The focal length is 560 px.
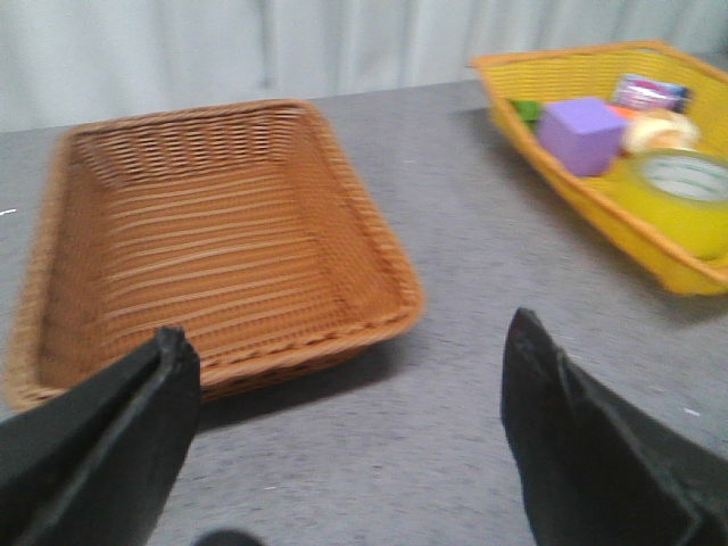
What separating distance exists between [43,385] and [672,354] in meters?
0.411

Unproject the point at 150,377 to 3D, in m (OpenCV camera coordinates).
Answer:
(-0.034, 0.021, 0.090)

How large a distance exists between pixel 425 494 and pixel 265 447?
0.100 m

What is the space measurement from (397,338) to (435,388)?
50mm

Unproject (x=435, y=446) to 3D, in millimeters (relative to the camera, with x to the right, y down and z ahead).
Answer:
(43, 123, 347)

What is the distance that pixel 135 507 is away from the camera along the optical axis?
86 mm

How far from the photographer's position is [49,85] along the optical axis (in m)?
0.640

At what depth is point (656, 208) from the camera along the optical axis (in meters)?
0.474

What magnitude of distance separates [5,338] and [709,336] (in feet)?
1.706

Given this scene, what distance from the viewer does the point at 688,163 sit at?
0.529 meters

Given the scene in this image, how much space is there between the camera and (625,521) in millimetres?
73

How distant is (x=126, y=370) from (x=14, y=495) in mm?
27

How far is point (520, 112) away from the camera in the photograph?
59.3cm

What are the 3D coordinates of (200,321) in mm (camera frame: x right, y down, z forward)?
(-119, 53, 406)

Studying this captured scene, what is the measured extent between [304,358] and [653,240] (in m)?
0.283

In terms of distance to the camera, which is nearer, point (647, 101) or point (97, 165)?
point (97, 165)

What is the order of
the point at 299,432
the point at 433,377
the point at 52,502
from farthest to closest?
the point at 433,377, the point at 299,432, the point at 52,502

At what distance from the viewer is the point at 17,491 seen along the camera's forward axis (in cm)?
6.2

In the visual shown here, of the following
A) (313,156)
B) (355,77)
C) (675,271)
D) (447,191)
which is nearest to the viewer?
(675,271)

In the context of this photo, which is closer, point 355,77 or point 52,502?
point 52,502

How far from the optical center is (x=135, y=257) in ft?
1.529

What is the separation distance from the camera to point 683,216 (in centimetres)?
46.4

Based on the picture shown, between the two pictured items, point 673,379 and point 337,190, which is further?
point 337,190
